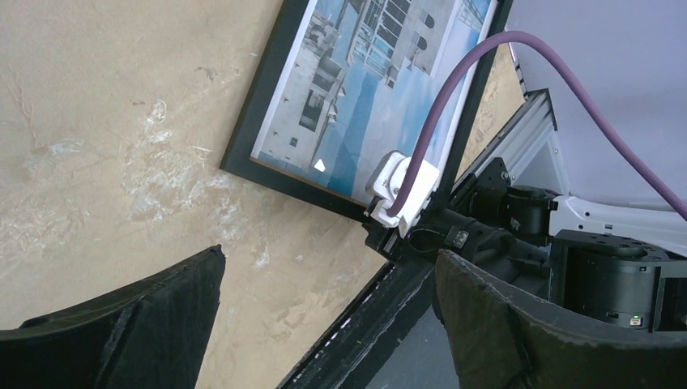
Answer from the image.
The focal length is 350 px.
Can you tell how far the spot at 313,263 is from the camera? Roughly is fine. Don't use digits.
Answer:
forty-four centimetres
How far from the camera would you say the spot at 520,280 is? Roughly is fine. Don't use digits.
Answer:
twenty-six centimetres
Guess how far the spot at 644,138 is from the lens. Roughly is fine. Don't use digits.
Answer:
sixty-four centimetres
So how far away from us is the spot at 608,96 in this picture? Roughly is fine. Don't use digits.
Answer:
sixty-three centimetres
